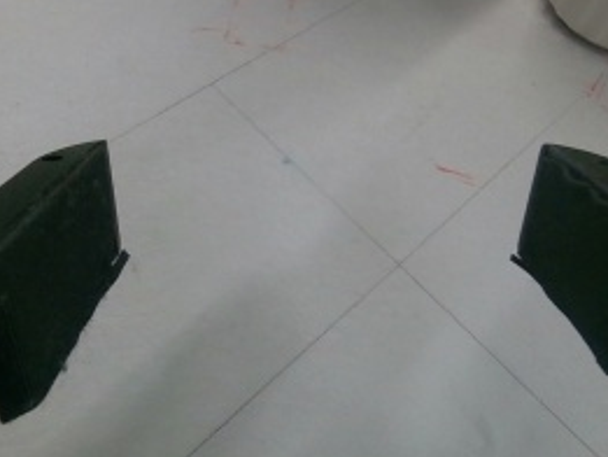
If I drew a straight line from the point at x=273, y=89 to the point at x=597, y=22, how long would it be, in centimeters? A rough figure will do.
Somewhere around 13 centimeters.
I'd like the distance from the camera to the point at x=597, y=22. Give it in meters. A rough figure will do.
It's 0.20 meters away.
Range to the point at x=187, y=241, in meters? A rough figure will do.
It's about 0.15 meters away.
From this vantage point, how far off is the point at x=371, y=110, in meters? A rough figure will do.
About 0.18 meters.
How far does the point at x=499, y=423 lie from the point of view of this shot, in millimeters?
About 137 millimeters from the camera.
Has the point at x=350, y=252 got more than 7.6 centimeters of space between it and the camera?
Yes.
